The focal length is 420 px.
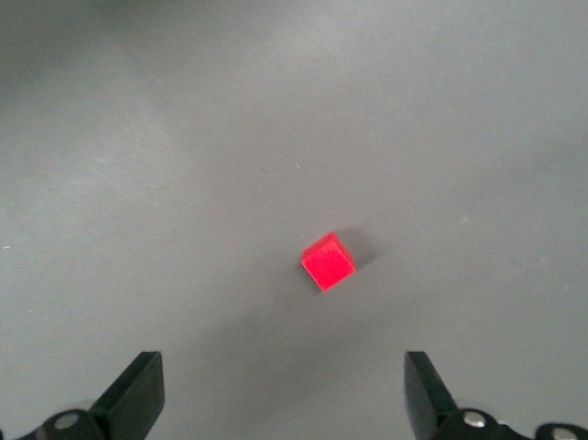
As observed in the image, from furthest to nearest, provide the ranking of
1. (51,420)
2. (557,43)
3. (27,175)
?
(27,175) > (557,43) > (51,420)

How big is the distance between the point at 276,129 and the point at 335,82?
0.225 feet

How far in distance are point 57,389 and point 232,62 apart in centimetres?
39.1

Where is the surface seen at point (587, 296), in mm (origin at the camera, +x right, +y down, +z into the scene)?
(288, 76, 398)

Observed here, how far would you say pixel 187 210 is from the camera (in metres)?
0.407

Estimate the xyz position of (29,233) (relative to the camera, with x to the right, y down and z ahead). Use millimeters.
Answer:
(-266, 14, 421)

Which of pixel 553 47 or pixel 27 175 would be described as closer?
pixel 553 47

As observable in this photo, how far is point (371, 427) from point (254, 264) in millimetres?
217

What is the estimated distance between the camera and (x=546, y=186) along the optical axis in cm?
38.1

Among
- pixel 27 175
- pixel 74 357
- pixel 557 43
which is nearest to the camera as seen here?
pixel 557 43

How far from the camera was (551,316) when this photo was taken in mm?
404

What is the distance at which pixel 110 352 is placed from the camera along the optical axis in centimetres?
44.1

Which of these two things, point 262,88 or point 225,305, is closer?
point 262,88

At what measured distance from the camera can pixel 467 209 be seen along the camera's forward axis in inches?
15.37

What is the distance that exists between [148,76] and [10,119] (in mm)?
143

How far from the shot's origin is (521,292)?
402 millimetres

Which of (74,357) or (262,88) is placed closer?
(262,88)

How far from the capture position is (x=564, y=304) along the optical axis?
1.316ft

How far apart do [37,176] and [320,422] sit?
383 mm

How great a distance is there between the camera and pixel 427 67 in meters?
0.368

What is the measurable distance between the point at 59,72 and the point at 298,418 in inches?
16.47

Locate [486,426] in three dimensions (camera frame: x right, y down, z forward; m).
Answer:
(0.047, 0.051, 0.100)

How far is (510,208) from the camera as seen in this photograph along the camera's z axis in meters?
0.387
